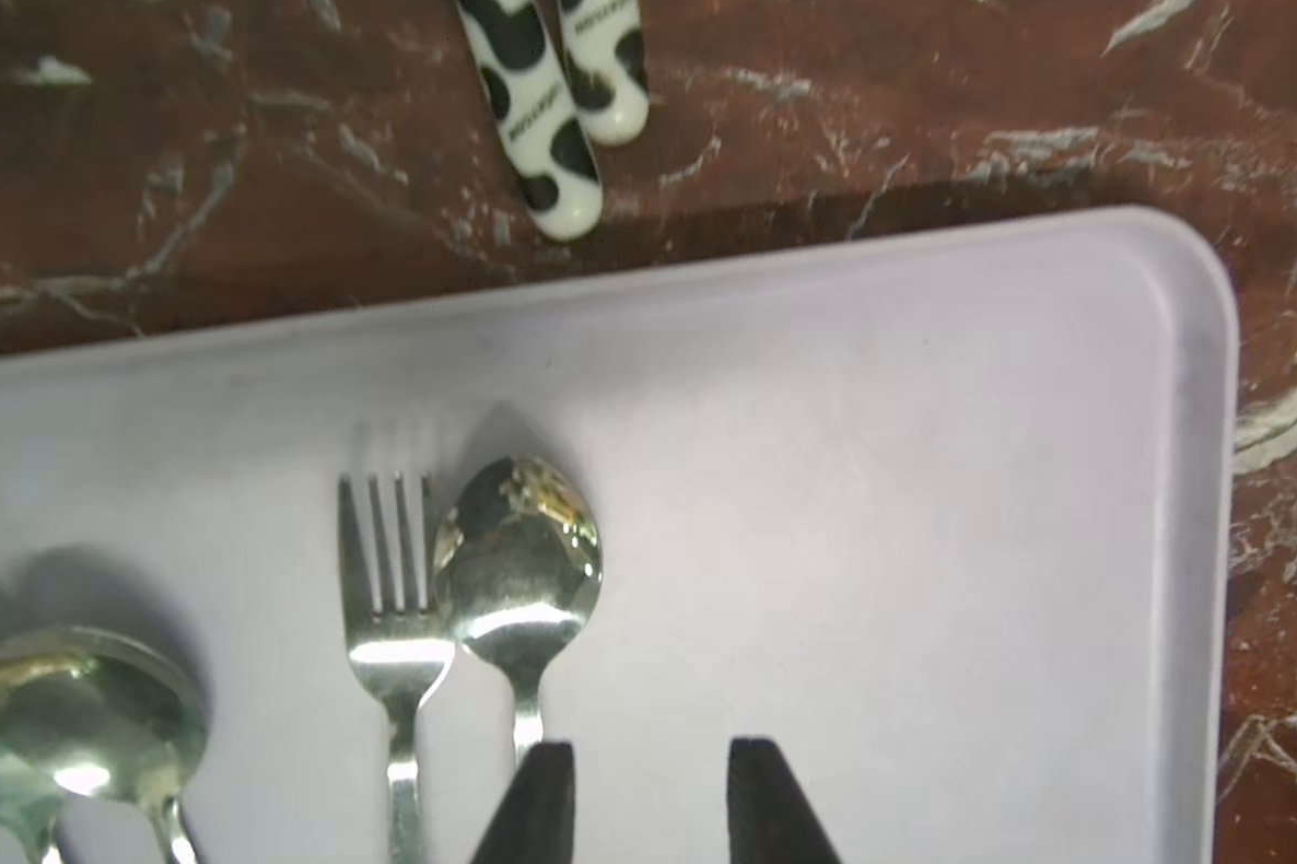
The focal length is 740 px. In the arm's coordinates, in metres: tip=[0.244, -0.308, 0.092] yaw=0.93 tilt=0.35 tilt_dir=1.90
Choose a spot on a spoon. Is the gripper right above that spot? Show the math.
Spoon: pixel (515, 550)
Where the gripper would land: (589, 551)
Error right in the image ~ -0.015 m
Error up in the image ~ 0.002 m
Image right, in the arm's axes = (cos(yaw), sin(yaw)) = (cos(0.93), sin(0.93)) = (0.598, 0.802)
Image up, in the arm's axes = (-sin(yaw), cos(yaw)) = (-0.802, 0.598)
Move = error right * image right + error up * image up = -0.015 * (0.598, 0.802) + 0.002 * (-0.802, 0.598) = (-0.011, -0.011) m
Goal = tip + move = (0.244, -0.308) + (-0.011, -0.011) = (0.233, -0.319) m
Length of the move = sqrt((-0.011)**2 + (-0.011)**2) = 0.016 m
Lined up (within 0.02 m)? 0.016 < 0.02, so yes
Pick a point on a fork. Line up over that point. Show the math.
Fork: pixel (399, 645)
Where the gripper would land: (589, 551)
Error right in the image ~ -0.041 m
Error up in the image ~ -0.023 m
Image right, in the arm's axes = (cos(yaw), sin(yaw)) = (cos(0.93), sin(0.93)) = (0.598, 0.802)
Image up, in the arm's axes = (-sin(yaw), cos(yaw)) = (-0.802, 0.598)
Move = error right * image right + error up * image up = -0.041 * (0.598, 0.802) + (-0.023) * (-0.802, 0.598) = (-0.006, -0.047) m
Goal = tip + move = (0.244, -0.308) + (-0.006, -0.047) = (0.238, -0.355) m
Length of the move = sqrt((-0.006)**2 + (-0.047)**2) = 0.047 m
Lined up before moving (within 0.02 m)? 0.047 >= 0.02, so no
